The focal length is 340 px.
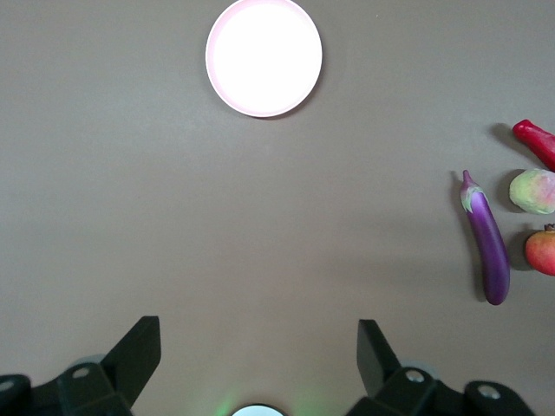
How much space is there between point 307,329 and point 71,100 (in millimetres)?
627

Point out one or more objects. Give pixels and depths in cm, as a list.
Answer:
- pink plate [264, 58]: 58.3 cm

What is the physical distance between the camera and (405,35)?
0.568 m

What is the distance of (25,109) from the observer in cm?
63.4

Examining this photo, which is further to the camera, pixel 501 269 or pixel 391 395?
pixel 501 269

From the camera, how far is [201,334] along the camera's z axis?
0.677m

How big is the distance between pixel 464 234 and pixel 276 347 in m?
0.418

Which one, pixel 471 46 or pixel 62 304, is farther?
pixel 62 304

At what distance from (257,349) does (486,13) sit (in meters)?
0.730

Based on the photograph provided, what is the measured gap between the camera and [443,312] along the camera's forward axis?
2.083 feet

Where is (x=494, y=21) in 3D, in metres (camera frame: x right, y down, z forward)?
(0.357, -0.318, 0.555)

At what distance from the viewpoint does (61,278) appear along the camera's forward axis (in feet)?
2.237

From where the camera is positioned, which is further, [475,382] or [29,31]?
[29,31]

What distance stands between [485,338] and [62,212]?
858 millimetres

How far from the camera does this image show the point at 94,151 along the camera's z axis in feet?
2.089

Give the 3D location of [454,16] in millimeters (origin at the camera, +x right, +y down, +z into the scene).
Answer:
(293, -328, 558)

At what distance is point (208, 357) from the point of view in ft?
2.243

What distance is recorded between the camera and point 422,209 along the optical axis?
0.610 meters
